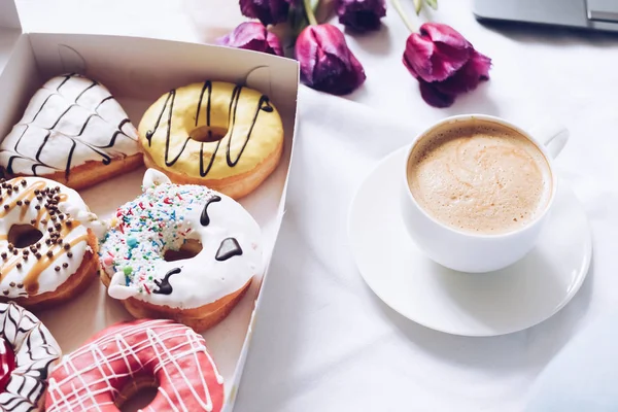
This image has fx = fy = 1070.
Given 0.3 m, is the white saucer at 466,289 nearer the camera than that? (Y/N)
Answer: N
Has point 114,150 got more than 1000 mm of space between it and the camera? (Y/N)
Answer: N
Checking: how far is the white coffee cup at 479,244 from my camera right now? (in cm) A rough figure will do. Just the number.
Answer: 59
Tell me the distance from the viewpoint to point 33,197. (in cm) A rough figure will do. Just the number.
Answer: 66
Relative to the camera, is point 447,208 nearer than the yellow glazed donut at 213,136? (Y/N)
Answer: Y
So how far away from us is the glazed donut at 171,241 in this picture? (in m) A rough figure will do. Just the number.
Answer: 0.65
